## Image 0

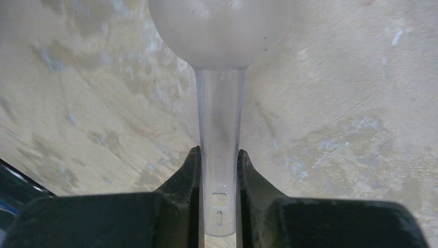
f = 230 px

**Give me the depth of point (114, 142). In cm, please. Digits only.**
19.2

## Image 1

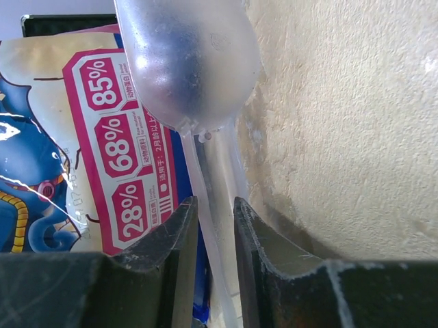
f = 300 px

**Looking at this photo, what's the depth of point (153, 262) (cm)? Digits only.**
6.9

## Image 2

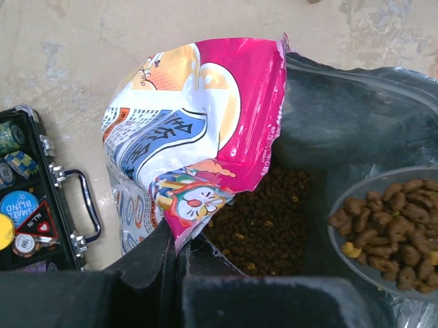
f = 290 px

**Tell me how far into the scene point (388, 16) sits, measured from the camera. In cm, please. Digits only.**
49.1

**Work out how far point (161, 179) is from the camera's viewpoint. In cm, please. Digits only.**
11.2

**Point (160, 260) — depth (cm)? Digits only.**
8.2

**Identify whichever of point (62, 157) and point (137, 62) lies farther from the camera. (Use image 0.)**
point (62, 157)

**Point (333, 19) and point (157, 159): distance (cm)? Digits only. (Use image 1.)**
14.5

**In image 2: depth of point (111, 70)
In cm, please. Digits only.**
42.2

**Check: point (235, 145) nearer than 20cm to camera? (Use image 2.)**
yes

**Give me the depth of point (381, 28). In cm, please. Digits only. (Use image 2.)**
48.7

